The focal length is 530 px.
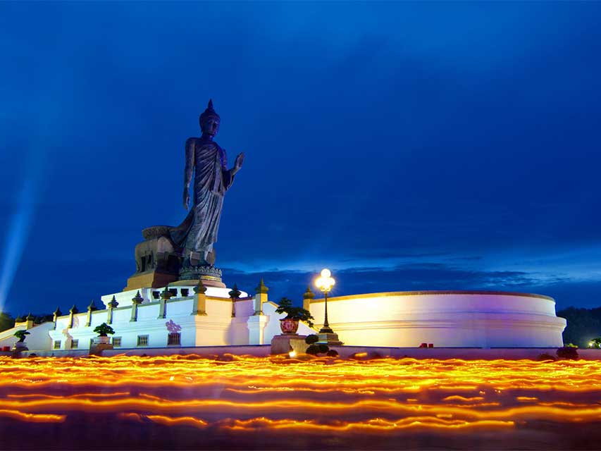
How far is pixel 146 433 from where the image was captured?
262 inches

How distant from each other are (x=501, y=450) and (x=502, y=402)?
3385 mm

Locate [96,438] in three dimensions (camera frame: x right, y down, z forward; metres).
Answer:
(-2.46, 2.56, 6.35)

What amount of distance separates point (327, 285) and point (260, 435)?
45.5 ft

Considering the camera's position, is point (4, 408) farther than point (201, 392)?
No

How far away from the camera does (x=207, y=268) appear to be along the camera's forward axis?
3156cm

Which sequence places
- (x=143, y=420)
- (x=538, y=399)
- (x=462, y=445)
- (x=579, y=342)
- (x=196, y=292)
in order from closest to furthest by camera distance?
(x=462, y=445)
(x=143, y=420)
(x=538, y=399)
(x=196, y=292)
(x=579, y=342)

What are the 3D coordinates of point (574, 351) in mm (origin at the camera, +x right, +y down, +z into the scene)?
(10428, 4817, 20176)

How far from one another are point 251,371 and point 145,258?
72.7 feet

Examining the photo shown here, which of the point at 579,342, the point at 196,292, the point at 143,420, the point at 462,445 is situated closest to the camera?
the point at 462,445

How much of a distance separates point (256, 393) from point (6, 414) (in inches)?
159

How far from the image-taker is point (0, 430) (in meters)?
6.65

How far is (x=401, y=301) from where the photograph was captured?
1032 inches

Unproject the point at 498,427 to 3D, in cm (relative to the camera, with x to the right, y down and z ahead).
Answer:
(264, 269, 706)

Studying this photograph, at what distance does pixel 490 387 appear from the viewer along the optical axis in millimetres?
11060

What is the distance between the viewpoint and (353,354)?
19.0 m

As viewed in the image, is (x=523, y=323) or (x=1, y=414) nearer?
(x=1, y=414)

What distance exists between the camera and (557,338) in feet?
92.0

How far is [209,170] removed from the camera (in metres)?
33.9

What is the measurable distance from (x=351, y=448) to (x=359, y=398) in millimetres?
3300

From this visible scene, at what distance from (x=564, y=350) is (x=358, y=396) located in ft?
45.9

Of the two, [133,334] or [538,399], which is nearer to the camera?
[538,399]

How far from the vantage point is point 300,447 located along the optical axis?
6.01 metres
